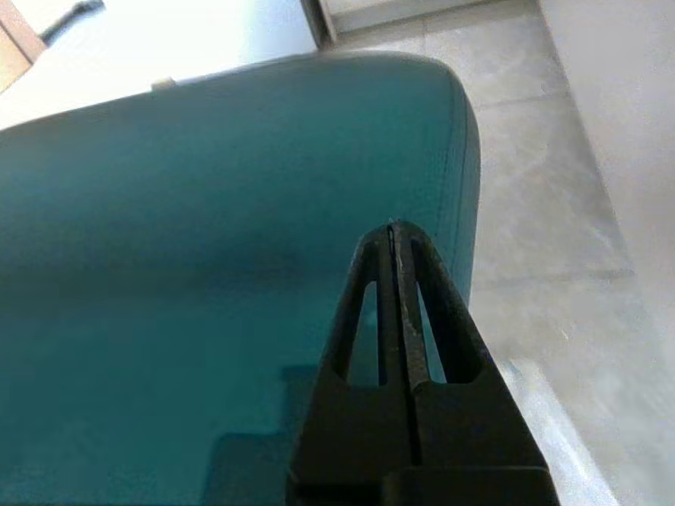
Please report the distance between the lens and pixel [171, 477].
17.8 centimeters
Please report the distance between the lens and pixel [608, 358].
74.4 centimeters
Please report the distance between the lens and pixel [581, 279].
85.1 centimeters
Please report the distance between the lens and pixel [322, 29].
185.9 centimeters
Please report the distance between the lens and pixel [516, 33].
143.8 centimeters
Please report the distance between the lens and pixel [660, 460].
63.4 centimeters
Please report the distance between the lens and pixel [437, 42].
155.5 centimeters
